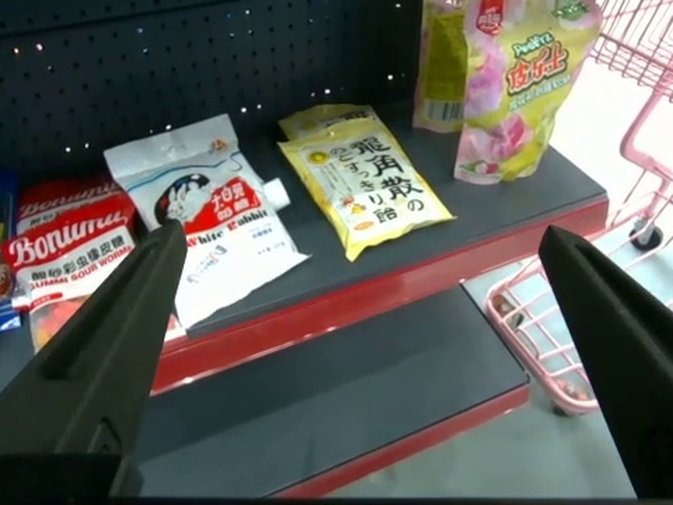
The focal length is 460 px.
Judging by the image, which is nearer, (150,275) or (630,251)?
(150,275)

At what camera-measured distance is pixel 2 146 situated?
50.3 cm

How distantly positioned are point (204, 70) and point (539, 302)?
90.1 centimetres

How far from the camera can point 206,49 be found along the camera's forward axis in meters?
0.527

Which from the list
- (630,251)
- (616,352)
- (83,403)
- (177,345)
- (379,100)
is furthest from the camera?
(630,251)

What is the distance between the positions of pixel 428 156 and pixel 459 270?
0.166 meters

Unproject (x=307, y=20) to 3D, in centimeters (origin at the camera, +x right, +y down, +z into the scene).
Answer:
(-3.6, -27.8, 55.4)

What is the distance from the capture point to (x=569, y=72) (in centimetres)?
50.9

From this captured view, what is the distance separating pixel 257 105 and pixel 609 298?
0.565 m

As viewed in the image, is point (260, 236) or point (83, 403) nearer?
point (83, 403)

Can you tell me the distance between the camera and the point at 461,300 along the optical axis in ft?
3.010

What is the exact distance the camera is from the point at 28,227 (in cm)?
47.3

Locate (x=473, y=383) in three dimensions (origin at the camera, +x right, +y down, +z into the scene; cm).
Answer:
(23.9, 23.1, 81.0)

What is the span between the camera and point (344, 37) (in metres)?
0.588

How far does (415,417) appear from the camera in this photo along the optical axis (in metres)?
0.769

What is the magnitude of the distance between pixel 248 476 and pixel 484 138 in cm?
58.7

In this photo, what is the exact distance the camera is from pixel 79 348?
0.085m

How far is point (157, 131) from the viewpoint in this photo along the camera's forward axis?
56.4cm

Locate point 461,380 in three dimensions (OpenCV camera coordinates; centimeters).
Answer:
(21.9, 22.7, 81.3)

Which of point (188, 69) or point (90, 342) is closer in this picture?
point (90, 342)

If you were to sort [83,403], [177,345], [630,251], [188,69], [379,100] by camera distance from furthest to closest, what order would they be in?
1. [630,251]
2. [379,100]
3. [188,69]
4. [177,345]
5. [83,403]

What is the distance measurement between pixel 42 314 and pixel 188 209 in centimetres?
15.7

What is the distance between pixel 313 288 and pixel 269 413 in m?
0.400
